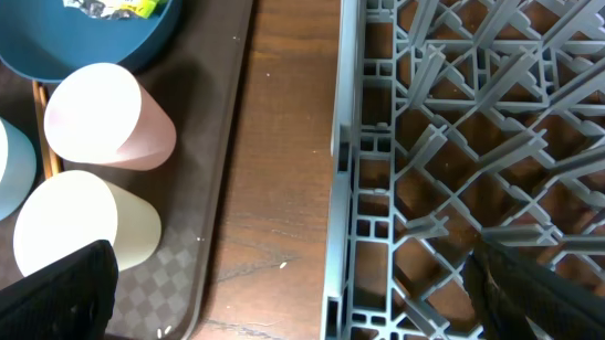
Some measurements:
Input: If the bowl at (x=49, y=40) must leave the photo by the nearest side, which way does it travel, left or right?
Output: Left.
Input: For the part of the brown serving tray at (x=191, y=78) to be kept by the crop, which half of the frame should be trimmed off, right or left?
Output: Right.
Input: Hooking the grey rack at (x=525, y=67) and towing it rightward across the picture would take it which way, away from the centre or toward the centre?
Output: Away from the centre.
